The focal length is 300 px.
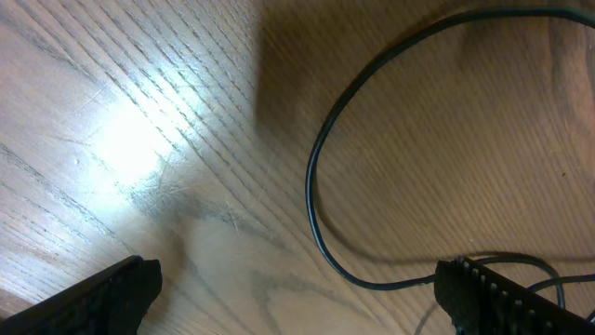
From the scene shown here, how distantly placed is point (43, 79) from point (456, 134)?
0.729ft

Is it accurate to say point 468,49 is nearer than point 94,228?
Yes

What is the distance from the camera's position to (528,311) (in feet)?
0.21

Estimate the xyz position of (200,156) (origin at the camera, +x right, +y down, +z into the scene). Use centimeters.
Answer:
(-5.7, -0.7, 17.1)

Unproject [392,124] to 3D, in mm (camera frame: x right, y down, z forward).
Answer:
(53, -25, 170)

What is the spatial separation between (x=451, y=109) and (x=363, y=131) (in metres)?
0.05

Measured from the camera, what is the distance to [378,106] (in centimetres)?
16.5

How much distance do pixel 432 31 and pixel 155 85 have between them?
142 millimetres

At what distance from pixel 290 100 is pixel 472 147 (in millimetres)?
113

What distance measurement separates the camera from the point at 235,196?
0.606 ft

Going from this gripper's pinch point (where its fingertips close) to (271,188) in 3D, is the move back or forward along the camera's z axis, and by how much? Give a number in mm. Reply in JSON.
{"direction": "forward", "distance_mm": 88}

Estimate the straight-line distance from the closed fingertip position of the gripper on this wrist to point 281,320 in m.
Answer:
0.17

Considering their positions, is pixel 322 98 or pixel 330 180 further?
pixel 330 180

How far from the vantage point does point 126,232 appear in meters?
0.19

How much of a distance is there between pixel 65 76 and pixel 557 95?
263 mm

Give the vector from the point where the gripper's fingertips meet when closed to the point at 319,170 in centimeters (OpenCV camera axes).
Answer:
(1.3, -3.2, 8.6)

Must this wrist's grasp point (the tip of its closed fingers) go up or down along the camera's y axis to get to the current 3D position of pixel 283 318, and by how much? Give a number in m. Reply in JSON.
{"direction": "down", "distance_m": 0.084}

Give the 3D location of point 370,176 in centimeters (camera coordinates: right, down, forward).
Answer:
(4.3, 0.5, 18.5)

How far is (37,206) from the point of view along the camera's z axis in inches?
7.02

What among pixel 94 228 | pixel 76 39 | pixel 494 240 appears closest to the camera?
pixel 76 39

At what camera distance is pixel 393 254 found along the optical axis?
214 millimetres

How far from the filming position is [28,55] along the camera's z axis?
142mm

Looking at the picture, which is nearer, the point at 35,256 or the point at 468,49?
the point at 468,49

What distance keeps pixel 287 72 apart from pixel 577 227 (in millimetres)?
235

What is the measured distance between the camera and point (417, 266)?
222 mm

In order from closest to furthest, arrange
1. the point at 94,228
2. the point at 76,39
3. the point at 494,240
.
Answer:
the point at 76,39, the point at 94,228, the point at 494,240

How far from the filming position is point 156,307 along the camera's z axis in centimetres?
22.2
